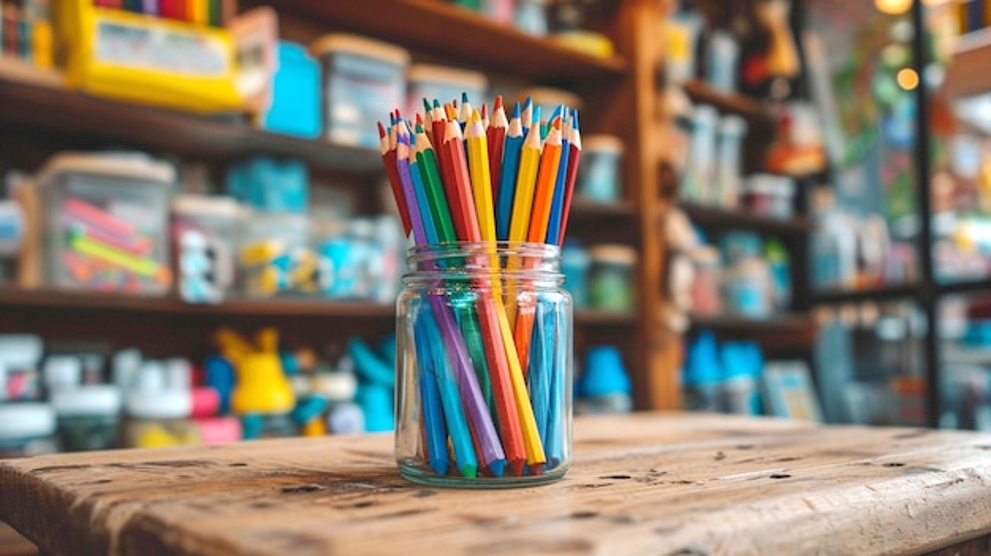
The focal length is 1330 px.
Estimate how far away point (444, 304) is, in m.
0.652
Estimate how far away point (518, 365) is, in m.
0.643
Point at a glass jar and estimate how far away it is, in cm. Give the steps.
Position in the image: (485, 366)
Edge pixels: (482, 487), (485, 243)
Apparent size = √((485 − 482)² + (487 − 243)²) = 244 px
Actual size ≈ 11.9 cm
Distance = focal length × actual size ÷ apparent size = 1330 × 11.9 ÷ 244 = 64.9 cm
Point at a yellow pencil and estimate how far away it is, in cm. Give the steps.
Position in the image: (521, 395)
Edge pixels: (497, 298), (539, 472)
Apparent size = √((539 − 497)² + (472 − 298)²) = 179 px
Actual size ≈ 8.6 cm
Distance = focal length × actual size ÷ apparent size = 1330 × 8.6 ÷ 179 = 63.9 cm
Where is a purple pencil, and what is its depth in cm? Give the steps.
Position in the image: (470, 388)
Edge pixels: (437, 297), (501, 476)
Apparent size = √((501 − 437)² + (476 − 297)²) = 190 px
Actual size ≈ 9.0 cm
Distance = focal length × actual size ÷ apparent size = 1330 × 9.0 ÷ 190 = 63.0 cm
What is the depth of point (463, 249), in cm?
65.7
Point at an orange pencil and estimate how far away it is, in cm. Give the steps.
Position in the image: (539, 238)
Edge pixels: (523, 371), (558, 118)
Apparent size = √((558 − 523)² + (371 − 118)²) = 255 px
Actual size ≈ 12.7 cm
Distance = focal length × actual size ÷ apparent size = 1330 × 12.7 ÷ 255 = 66.2 cm
